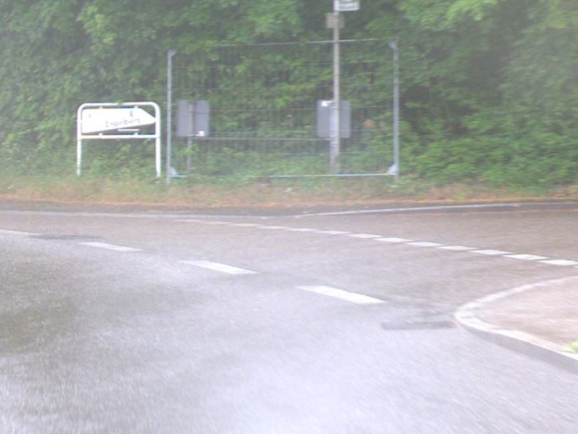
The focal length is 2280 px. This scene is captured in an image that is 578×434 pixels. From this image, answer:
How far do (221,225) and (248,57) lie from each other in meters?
6.54

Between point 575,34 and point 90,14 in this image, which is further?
point 90,14

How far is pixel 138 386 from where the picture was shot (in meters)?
12.3

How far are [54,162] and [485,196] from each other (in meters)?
7.35

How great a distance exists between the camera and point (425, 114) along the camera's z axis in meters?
31.1

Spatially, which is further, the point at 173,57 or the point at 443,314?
the point at 173,57

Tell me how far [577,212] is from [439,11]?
367 cm

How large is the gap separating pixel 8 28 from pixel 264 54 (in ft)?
17.2

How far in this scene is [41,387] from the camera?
40.0 feet

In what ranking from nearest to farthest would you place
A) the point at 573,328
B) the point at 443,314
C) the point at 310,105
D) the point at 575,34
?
the point at 573,328 → the point at 443,314 → the point at 575,34 → the point at 310,105

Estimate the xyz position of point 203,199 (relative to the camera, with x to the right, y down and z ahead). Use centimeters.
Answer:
(-115, -24, 3080)

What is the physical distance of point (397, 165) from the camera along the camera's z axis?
3040 centimetres

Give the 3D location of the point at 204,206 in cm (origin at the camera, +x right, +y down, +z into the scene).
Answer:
(-110, -14, 2967)

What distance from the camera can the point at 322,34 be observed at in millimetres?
30690

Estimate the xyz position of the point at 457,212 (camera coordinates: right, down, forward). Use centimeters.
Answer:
(204, -6, 2754)

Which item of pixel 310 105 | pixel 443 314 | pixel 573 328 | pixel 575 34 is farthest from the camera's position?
pixel 310 105

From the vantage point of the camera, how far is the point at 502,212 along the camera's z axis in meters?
27.1

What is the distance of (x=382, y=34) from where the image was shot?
30.4 meters

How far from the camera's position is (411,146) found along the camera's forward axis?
99.4 ft

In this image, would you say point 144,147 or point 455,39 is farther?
point 144,147

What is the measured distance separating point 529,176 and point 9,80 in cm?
967

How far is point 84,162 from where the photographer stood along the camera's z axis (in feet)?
109

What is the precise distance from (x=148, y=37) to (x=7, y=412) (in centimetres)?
2100
